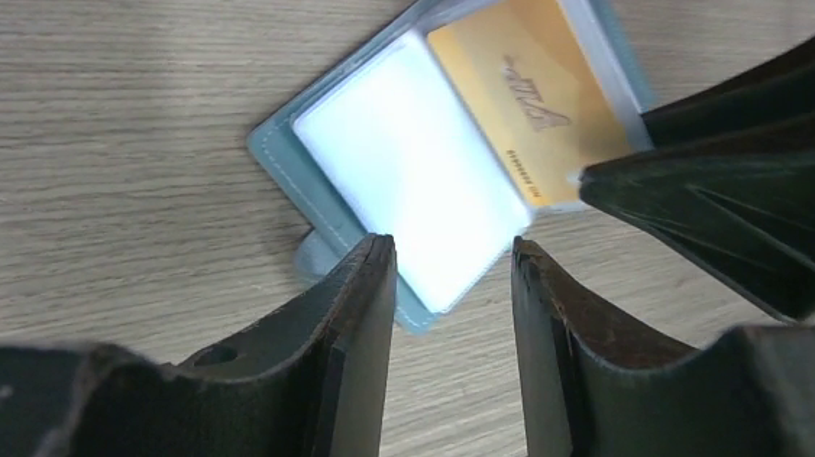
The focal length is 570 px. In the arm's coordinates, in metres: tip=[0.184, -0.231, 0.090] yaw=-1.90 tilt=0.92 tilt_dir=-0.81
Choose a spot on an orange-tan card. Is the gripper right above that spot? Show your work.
Orange-tan card: at (555, 132)
Going straight down, the gripper lands at: (359, 222)
Error right in the image: about 0.062 m
Error up in the image: about 0.033 m
Image right, in the arm's axes = (cos(yaw), sin(yaw)) = (cos(-1.90), sin(-1.90)) = (-0.323, -0.946)
Image up, in the arm's axes = (-sin(yaw), cos(yaw)) = (0.946, -0.323)
Move = error right * image right + error up * image up = 0.062 * (-0.323, -0.946) + 0.033 * (0.946, -0.323) = (0.011, -0.069) m
New position = tip + move = (0.184, -0.231) + (0.011, -0.069) = (0.195, -0.300) m
Length of the move = sqrt(0.011^2 + (-0.069)^2) = 0.070 m
Lined up (within 0.02 m)? 0.070 >= 0.02, so no
